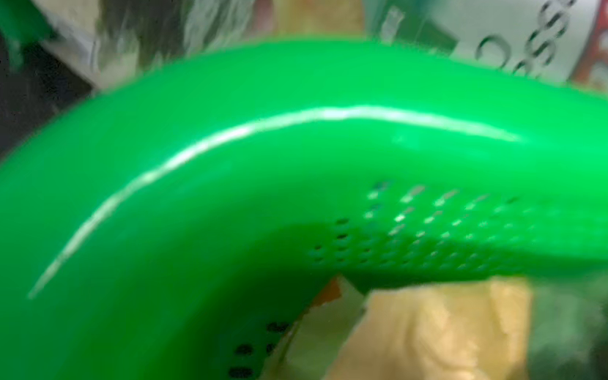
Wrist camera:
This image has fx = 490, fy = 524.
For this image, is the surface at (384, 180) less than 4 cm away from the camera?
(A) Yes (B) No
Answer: B
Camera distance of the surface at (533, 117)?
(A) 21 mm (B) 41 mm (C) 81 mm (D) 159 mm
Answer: C
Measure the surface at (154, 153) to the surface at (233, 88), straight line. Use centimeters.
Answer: 1.3 cm
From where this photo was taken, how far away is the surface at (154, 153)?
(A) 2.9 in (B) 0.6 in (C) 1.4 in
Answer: A
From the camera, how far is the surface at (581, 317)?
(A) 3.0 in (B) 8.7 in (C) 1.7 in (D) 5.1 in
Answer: D
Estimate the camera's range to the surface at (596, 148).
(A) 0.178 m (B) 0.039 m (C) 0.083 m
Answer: C
